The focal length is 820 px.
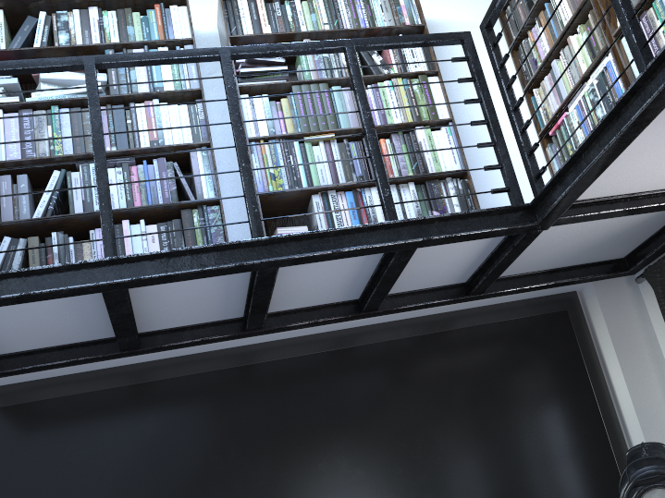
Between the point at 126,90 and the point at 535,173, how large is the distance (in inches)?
75.9

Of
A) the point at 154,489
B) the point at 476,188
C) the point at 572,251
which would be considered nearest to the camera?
the point at 154,489

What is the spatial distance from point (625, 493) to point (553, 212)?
106 centimetres

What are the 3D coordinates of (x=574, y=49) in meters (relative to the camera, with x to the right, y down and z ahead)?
(1.19, -0.98, 3.95)

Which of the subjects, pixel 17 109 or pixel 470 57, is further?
pixel 17 109

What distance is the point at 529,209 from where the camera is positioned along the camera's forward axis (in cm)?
317

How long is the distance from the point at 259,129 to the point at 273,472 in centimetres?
156

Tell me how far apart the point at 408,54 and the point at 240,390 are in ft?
6.14

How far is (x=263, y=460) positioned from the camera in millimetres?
3678

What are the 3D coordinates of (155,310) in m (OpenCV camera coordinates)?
(-0.71, 0.25, 3.38)

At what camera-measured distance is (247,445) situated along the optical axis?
369 centimetres

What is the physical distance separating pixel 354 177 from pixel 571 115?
3.81 ft

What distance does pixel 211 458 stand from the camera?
365 cm

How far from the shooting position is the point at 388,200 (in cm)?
308

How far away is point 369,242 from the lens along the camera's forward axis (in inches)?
119

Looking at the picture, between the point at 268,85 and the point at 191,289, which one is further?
the point at 268,85

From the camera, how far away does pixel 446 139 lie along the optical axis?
3984 millimetres

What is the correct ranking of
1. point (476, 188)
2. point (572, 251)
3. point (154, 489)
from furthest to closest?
point (476, 188), point (572, 251), point (154, 489)

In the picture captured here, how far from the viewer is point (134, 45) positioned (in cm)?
393

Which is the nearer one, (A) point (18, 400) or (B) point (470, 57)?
(B) point (470, 57)

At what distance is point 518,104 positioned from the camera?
3.20 metres

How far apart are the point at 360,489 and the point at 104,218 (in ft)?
5.55

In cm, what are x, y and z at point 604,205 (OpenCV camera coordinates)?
(109, -17, 322)
